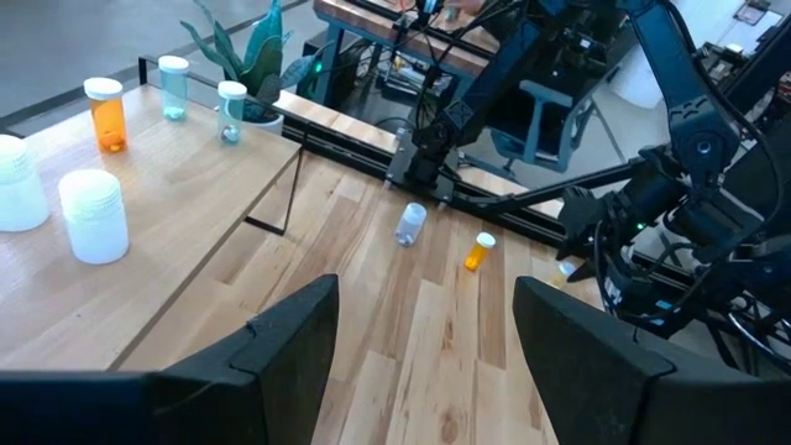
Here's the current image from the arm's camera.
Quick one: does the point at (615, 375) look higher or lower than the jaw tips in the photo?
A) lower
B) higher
A

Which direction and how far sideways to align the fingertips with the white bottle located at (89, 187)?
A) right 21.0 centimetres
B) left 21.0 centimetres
B

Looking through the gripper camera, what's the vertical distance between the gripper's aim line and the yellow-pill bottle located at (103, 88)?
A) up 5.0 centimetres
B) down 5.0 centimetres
A

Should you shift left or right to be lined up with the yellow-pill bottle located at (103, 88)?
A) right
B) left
B

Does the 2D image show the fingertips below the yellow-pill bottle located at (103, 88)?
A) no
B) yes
B

